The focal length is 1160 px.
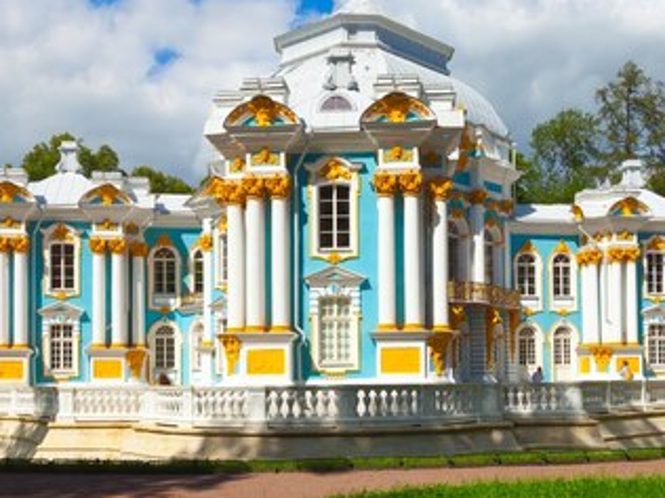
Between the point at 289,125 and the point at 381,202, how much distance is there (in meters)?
2.81

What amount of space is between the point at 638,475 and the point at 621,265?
26.1m

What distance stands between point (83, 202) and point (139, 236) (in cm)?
240

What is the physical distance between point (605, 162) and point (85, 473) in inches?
1824

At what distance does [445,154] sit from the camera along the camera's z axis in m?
27.8

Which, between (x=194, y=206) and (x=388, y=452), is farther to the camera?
(x=194, y=206)

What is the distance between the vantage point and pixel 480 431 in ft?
70.5

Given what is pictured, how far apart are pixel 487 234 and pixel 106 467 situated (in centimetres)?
1932

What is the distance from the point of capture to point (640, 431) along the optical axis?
2823 centimetres

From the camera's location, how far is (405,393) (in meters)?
20.8

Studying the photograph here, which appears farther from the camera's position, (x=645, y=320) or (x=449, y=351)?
(x=645, y=320)

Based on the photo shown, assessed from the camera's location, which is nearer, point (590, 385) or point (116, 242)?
point (590, 385)

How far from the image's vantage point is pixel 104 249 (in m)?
39.8

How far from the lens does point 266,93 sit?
27.6m

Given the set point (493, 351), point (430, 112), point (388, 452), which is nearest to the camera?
point (388, 452)

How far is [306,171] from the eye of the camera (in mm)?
27520

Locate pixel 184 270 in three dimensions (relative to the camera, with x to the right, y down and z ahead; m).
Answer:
(-5.26, 0.74, 41.28)

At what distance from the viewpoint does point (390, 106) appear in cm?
2684

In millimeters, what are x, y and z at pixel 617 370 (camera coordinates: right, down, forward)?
(9501, 4063, 38591)

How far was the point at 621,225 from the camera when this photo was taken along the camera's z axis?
128 ft

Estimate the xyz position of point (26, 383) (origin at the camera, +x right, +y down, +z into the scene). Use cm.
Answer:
(-1004, 441, 3843)

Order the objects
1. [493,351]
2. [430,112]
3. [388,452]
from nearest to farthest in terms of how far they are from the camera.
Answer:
[388,452] < [430,112] < [493,351]

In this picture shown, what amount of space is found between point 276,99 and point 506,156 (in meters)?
13.1
